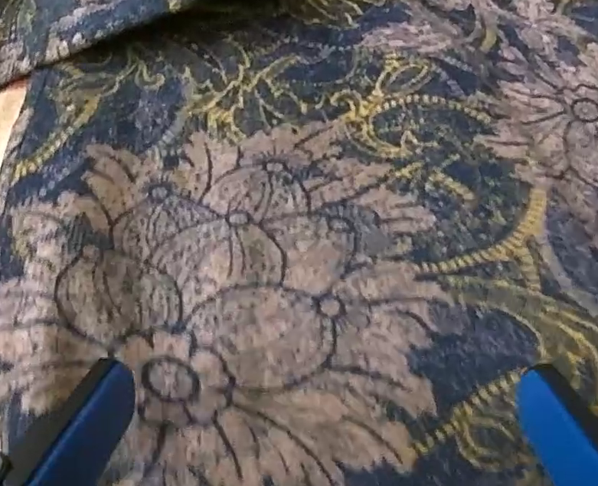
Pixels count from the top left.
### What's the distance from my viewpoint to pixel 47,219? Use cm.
13.7cm

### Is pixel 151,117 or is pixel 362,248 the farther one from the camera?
Pixel 151,117

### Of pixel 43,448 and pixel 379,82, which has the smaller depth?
Pixel 43,448

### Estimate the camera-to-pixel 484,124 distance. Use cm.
15.7cm

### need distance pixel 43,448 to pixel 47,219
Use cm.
8.6cm

